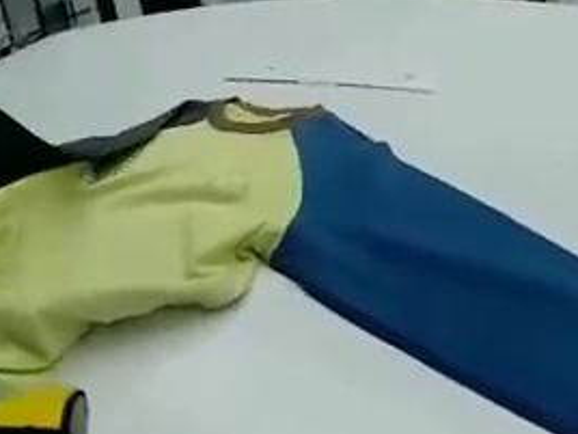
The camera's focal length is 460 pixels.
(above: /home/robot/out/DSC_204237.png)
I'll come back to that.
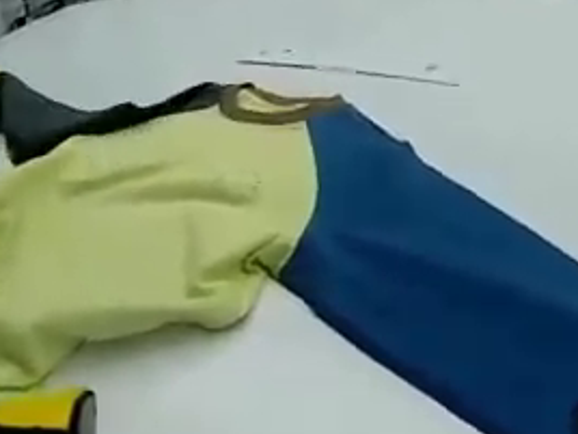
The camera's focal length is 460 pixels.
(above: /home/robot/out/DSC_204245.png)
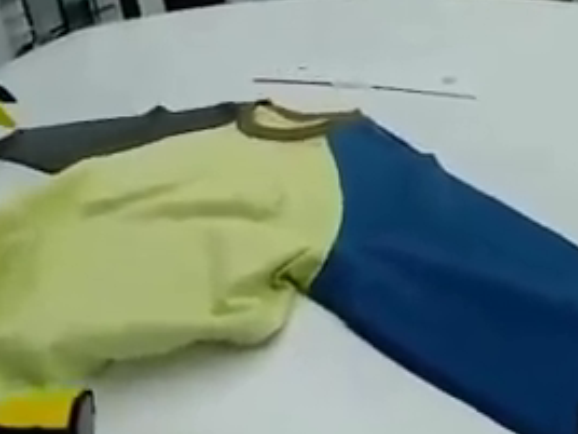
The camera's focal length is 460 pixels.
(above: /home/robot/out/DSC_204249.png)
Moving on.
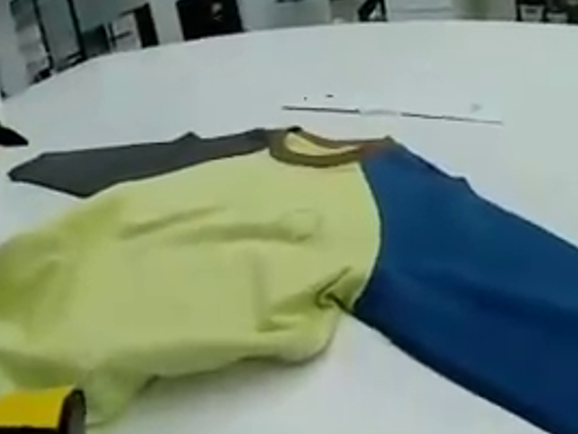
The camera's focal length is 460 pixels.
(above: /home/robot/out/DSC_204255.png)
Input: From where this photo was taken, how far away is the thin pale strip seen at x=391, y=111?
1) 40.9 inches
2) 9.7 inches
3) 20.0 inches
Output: 3) 20.0 inches
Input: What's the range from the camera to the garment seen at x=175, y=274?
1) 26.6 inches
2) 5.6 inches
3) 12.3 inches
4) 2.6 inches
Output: 3) 12.3 inches
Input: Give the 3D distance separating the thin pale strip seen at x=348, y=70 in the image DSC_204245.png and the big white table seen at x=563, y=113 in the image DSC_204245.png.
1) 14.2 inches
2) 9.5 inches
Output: 2) 9.5 inches
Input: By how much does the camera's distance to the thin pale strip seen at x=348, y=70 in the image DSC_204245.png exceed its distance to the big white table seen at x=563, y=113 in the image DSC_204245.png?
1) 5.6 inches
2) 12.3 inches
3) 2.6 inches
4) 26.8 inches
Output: 1) 5.6 inches
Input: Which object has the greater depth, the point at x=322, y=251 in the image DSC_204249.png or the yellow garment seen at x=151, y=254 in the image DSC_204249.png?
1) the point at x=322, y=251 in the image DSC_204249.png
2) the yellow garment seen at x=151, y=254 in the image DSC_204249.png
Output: 2) the yellow garment seen at x=151, y=254 in the image DSC_204249.png
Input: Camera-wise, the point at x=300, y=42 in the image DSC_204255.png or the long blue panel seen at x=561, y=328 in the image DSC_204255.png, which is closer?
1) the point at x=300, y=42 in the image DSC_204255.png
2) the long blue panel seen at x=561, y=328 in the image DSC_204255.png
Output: 2) the long blue panel seen at x=561, y=328 in the image DSC_204255.png
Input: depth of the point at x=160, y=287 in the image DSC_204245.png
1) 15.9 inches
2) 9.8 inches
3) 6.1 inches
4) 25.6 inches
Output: 2) 9.8 inches
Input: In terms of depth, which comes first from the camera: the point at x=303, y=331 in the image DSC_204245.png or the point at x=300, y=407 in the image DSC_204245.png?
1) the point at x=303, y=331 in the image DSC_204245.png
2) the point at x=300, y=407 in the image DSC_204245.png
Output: 2) the point at x=300, y=407 in the image DSC_204245.png
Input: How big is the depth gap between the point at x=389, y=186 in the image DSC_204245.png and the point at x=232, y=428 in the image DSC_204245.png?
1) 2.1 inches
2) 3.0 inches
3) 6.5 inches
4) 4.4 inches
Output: 4) 4.4 inches
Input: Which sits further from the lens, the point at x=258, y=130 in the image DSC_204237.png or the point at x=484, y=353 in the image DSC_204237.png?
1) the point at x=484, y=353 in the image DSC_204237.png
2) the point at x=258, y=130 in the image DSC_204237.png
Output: 2) the point at x=258, y=130 in the image DSC_204237.png
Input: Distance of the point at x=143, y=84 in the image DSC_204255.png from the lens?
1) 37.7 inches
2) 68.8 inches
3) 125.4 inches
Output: 1) 37.7 inches
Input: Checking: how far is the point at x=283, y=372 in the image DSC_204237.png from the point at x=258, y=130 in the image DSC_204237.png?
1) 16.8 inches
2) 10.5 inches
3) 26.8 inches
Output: 2) 10.5 inches
